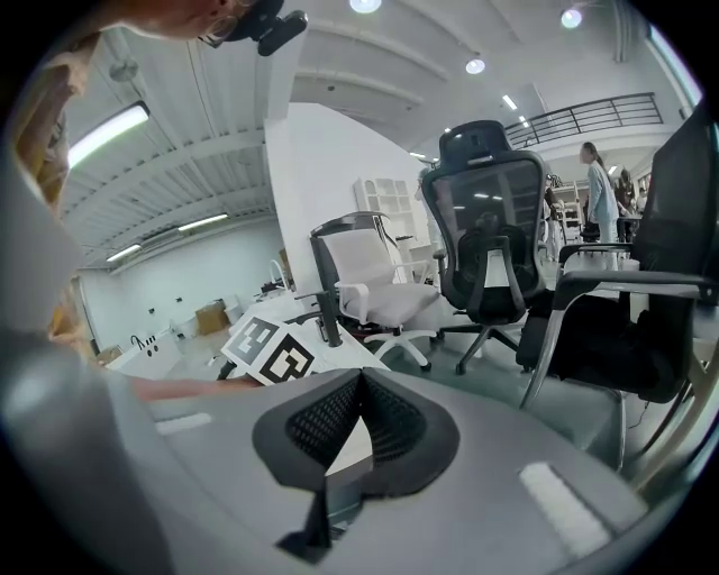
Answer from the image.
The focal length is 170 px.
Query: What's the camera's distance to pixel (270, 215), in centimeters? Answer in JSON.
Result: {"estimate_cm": 408.7}
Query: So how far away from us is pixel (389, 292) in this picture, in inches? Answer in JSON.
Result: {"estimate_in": 40.7}
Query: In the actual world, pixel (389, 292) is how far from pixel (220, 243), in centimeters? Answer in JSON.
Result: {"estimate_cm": 473.1}
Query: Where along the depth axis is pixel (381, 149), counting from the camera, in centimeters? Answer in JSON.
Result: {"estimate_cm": 271.0}
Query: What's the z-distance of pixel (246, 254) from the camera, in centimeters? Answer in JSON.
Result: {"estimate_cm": 391.6}
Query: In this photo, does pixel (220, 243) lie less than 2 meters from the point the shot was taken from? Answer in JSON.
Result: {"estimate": false}
